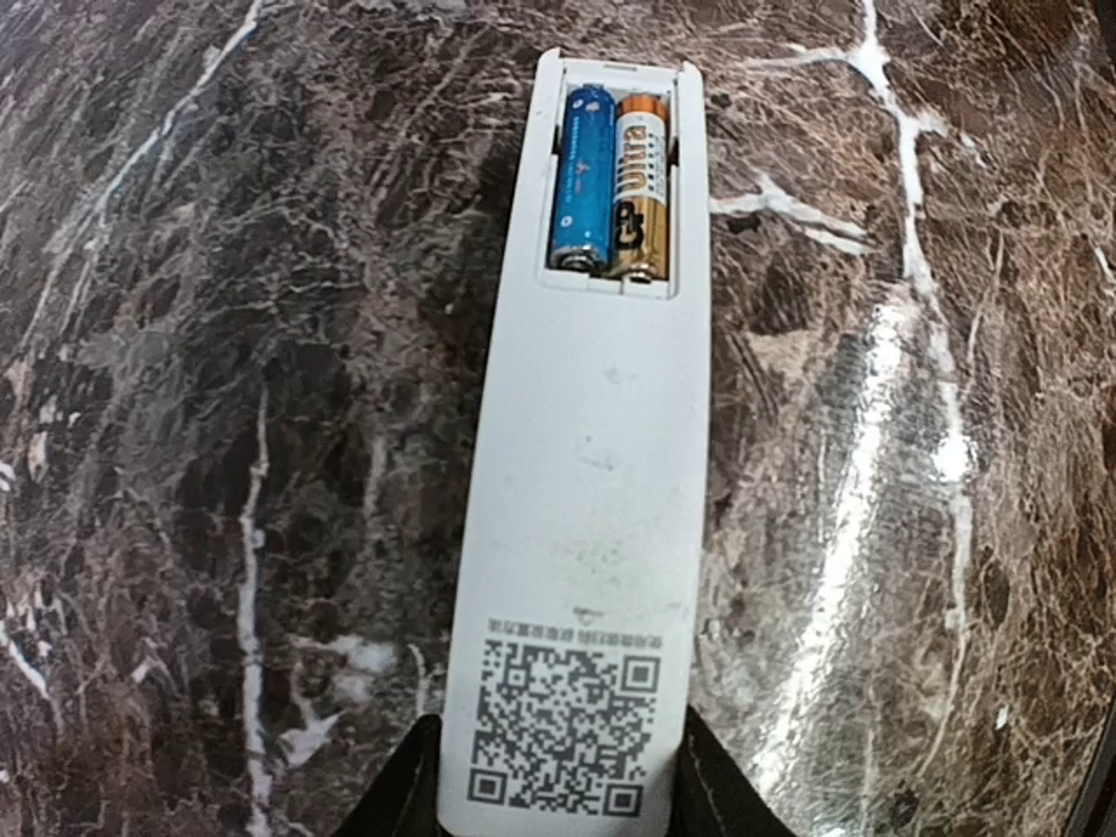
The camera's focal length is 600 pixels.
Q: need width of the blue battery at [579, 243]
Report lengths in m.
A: approx. 0.010 m
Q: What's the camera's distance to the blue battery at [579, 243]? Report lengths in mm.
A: approx. 97 mm
